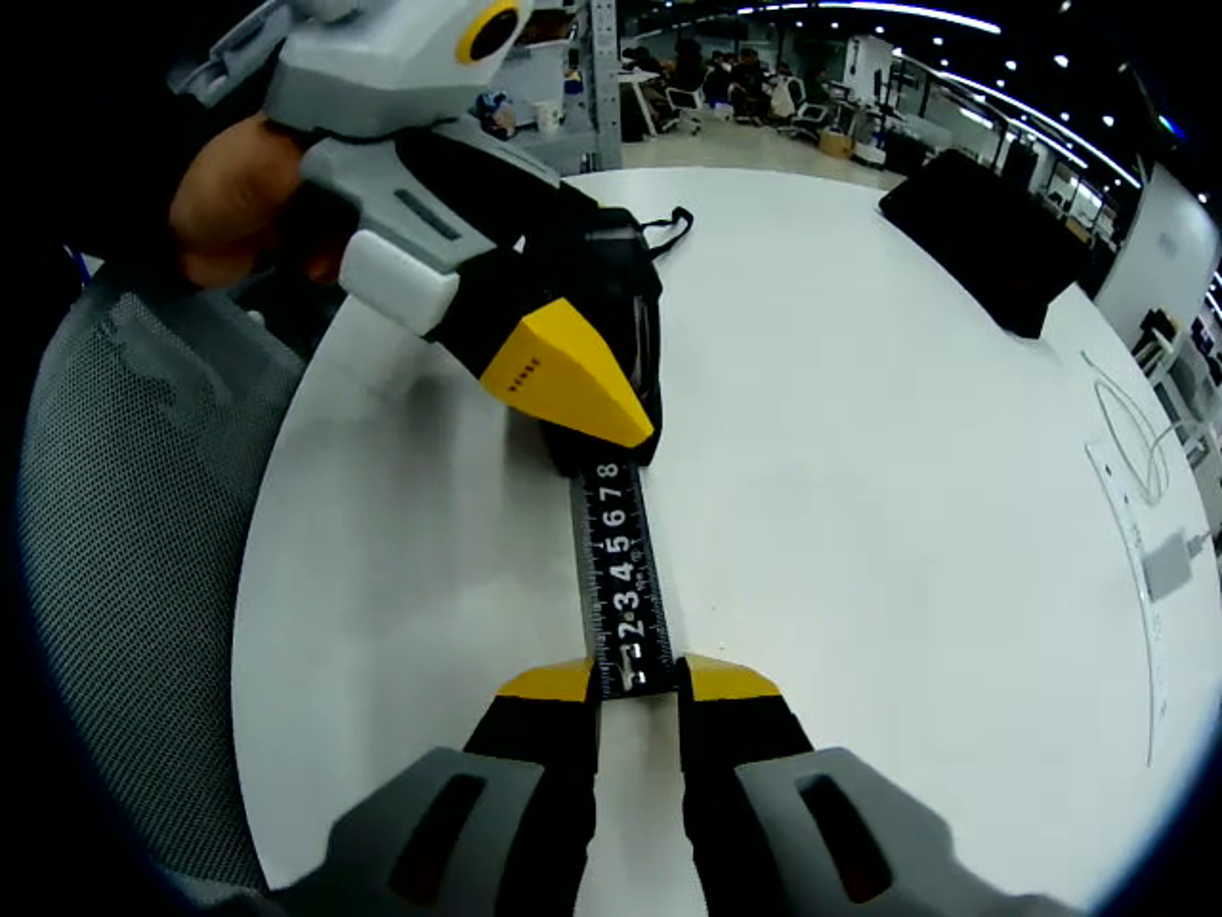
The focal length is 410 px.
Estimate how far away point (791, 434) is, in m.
0.169
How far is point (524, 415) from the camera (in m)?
0.181
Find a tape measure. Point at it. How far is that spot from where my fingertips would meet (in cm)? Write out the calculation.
Where the fingertips would meet: pixel (639, 653), depth ≈ 12.5 cm
Tape measure: pixel (621, 597), depth ≈ 12.0 cm
Forward = object depth - fingertip depth = 12.0 - 12.5 = -0.5 cm
Right of the fingertips ≈ -0.6 cm
Down from the fingertips ≈ -2.2 cm
Straight-line distance = √(forward² + right² + down²) = √((-0.5)² + (-0.6)² + (-2.2)²) = 2.3 cm
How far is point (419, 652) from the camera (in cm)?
12.5
